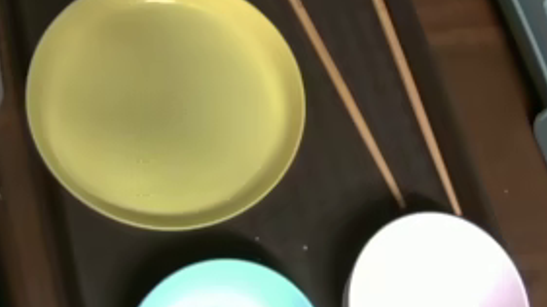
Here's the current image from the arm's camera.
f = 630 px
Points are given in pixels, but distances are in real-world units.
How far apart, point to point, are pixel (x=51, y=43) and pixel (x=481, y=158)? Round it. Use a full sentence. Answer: Measured point to point, pixel (x=51, y=43) and pixel (x=481, y=158) are 32 centimeters apart.
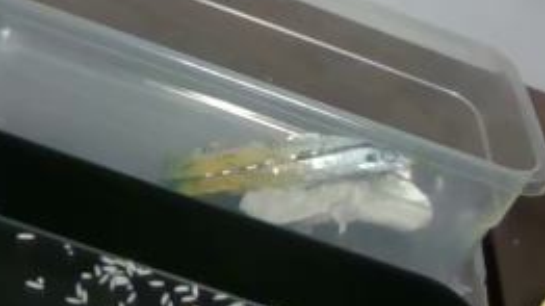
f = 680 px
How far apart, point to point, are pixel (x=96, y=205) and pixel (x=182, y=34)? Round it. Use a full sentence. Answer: Measured point to point, pixel (x=96, y=205) and pixel (x=182, y=34) are 14 centimeters apart.
